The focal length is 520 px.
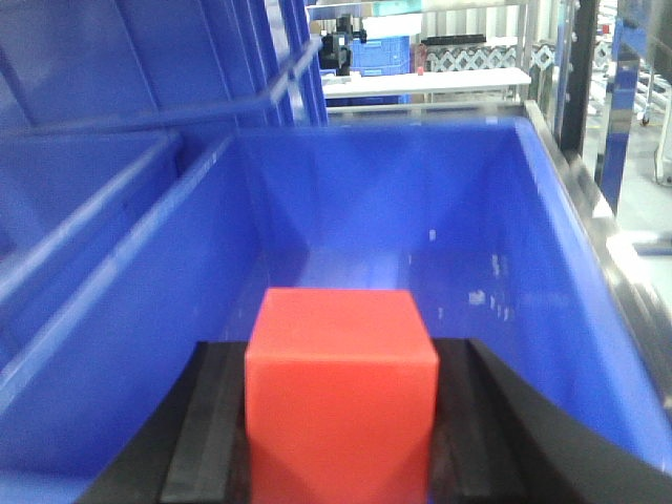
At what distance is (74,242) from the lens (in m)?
0.435

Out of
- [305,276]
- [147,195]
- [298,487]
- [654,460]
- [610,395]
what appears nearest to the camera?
[298,487]

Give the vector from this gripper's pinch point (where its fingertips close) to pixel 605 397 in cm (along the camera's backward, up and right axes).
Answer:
(-15.6, -5.7, 14.0)

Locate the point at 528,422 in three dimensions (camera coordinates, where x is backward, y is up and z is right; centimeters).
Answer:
(-7.8, -2.8, 2.8)

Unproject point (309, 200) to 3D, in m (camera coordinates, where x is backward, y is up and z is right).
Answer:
(-0.649, 0.040, -0.035)

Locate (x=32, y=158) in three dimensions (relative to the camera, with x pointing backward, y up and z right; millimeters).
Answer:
(-681, 96, -394)

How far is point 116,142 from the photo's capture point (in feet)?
2.139

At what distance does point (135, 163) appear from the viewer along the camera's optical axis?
0.556m

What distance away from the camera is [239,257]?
62.2 cm

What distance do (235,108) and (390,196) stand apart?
21.1 centimetres

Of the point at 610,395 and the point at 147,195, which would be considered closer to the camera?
the point at 610,395

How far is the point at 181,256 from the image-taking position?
47.8 centimetres

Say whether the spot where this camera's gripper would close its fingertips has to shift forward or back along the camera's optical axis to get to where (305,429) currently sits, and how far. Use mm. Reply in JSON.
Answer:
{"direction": "back", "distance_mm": 38}

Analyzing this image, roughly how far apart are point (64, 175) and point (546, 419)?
727 mm

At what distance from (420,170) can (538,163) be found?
0.152 metres

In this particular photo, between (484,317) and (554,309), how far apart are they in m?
0.172

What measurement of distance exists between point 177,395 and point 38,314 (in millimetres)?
383

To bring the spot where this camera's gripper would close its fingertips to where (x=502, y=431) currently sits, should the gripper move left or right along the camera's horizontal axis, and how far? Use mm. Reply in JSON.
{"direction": "right", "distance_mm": 26}

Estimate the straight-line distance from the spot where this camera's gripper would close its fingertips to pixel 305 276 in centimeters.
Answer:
52.1

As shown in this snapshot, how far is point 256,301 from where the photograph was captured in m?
0.605

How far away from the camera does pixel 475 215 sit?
0.627 meters

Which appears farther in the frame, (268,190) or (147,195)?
(268,190)

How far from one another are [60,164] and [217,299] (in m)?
0.305

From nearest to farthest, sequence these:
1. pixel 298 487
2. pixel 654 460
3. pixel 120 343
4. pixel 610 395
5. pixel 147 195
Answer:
pixel 298 487 → pixel 654 460 → pixel 610 395 → pixel 120 343 → pixel 147 195

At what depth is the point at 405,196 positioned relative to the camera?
0.627 m

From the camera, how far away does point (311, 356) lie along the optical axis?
0.081 metres

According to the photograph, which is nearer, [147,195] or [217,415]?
[217,415]
